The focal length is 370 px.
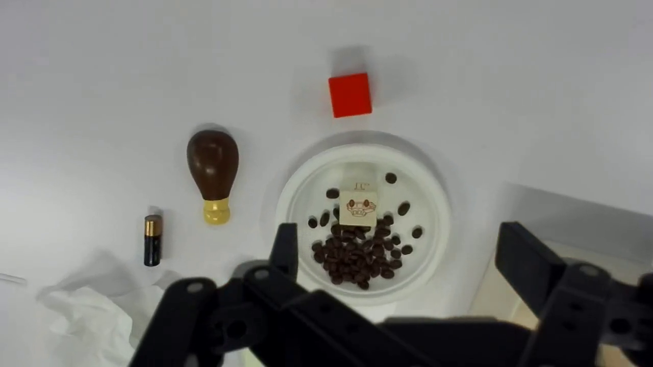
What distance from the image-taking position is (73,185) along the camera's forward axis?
1.150ft

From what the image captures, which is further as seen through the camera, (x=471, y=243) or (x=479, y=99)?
(x=471, y=243)

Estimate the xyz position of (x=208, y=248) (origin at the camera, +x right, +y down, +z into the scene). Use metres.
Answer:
(-0.115, 0.060, 0.356)

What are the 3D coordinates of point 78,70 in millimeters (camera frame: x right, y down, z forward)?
(-212, -98, 317)

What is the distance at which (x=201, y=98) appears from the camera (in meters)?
0.31

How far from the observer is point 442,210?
1.022 ft

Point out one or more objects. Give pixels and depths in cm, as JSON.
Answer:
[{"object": "white plate", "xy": [440, 218], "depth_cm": 31.4}, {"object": "red cube", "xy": [351, 95], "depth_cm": 27.1}, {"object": "battery", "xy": [153, 240], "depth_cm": 34.4}]

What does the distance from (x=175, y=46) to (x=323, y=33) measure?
12.1 centimetres

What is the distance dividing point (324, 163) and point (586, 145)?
20.8 centimetres

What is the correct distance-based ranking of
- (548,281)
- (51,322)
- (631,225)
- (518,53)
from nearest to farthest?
1. (548,281)
2. (518,53)
3. (631,225)
4. (51,322)

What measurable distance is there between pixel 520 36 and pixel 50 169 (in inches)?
16.42

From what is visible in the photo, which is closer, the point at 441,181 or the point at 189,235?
the point at 441,181

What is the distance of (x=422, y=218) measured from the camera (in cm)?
32.2

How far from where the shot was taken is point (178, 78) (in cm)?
31.1

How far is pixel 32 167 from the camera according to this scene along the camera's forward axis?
349mm

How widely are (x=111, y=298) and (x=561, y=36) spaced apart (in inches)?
18.03

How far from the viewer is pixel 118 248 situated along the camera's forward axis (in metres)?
0.37

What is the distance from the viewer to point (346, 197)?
29.3cm
